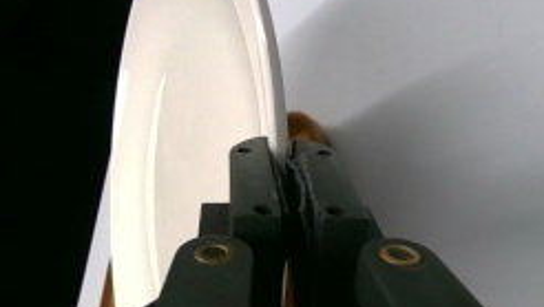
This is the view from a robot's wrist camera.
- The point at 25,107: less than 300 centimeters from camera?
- yes
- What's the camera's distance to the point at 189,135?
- about 21.8 centimeters
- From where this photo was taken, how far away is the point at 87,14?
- about 135.3 centimeters
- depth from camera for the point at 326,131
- about 24.9 centimeters
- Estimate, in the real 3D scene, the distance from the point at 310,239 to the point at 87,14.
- about 144.3 centimeters
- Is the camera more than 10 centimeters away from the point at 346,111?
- yes
